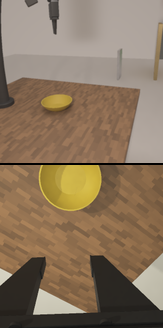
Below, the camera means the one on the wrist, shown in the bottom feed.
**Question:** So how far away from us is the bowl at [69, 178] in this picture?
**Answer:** About 38.8 cm from the camera.

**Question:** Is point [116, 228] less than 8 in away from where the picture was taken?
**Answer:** nope

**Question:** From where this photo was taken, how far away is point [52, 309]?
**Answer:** 160.5 cm, roughly.

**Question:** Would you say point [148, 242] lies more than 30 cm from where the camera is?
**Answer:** yep

